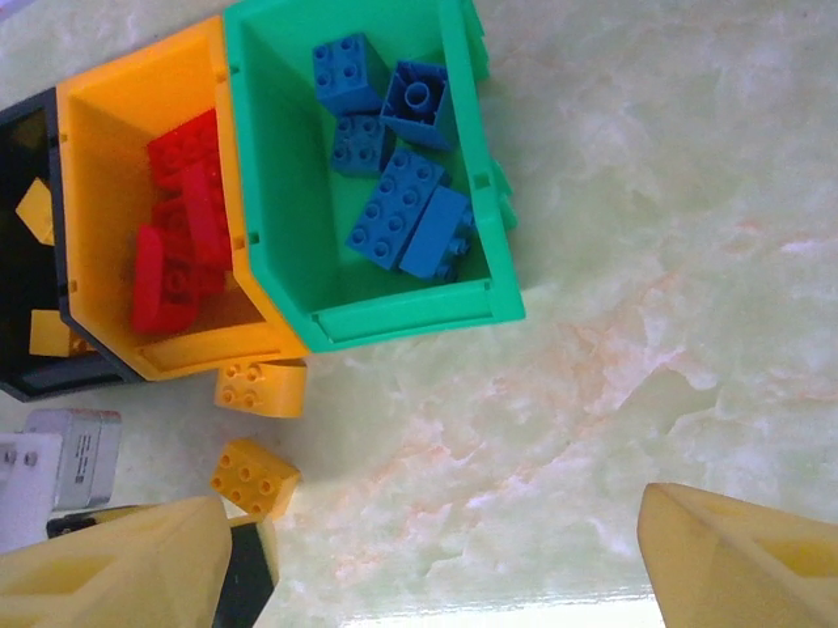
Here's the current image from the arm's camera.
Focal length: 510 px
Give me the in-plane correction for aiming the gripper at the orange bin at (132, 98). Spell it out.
Eighteen centimetres left, six centimetres up.
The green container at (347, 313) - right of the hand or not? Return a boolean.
False
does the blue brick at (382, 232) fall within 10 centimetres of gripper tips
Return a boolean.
False
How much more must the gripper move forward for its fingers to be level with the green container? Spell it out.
Seventeen centimetres.
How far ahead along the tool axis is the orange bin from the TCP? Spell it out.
Twenty-six centimetres.
